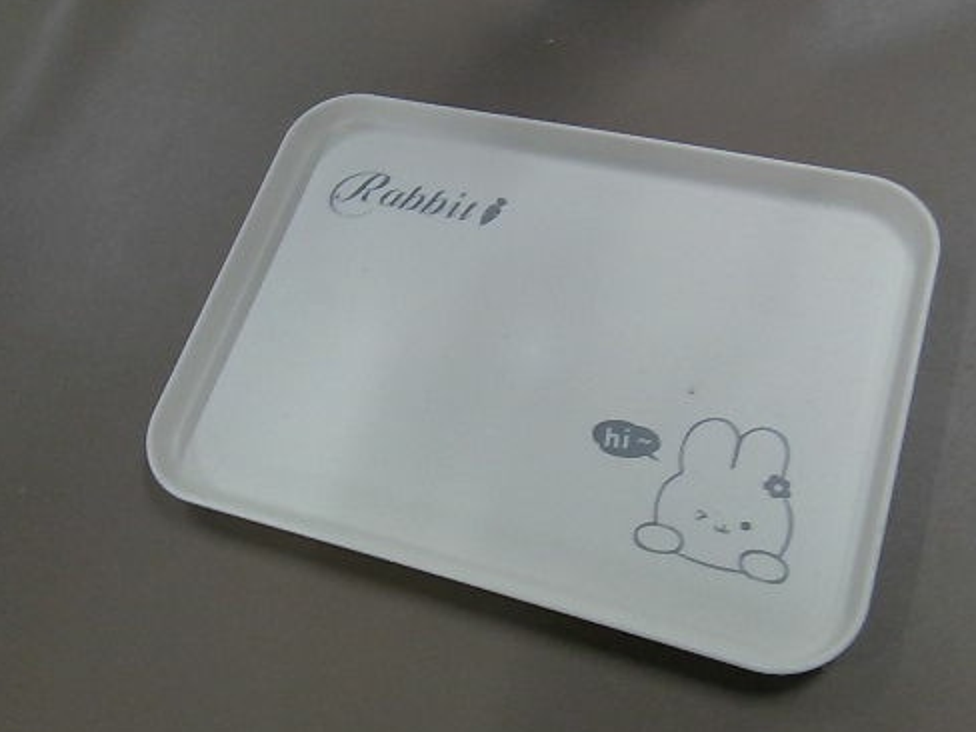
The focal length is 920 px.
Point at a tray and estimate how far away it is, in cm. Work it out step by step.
Pixel: (589, 375)
Edges: (230, 252), (898, 448)
Size in the image = √((898 - 230)² + (448 - 252)²) = 696 px
Real size ≈ 30.9 cm
Distance = focal length · real size / size in the image = 920 · 30.9 / 696 = 40.8 cm
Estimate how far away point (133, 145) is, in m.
0.488
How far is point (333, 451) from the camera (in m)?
0.404
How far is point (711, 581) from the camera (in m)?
0.358
